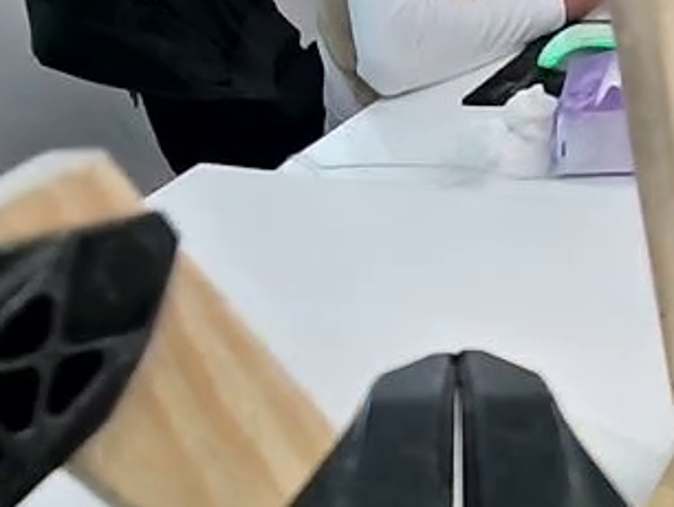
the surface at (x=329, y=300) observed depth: 0.476 meters
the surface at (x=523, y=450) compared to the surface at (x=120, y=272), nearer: The surface at (x=523, y=450)
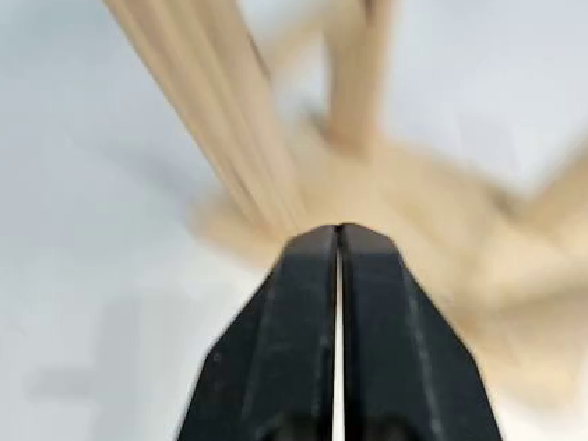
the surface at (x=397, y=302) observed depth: 0.066 meters
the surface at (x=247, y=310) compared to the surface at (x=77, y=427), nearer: The surface at (x=247, y=310)
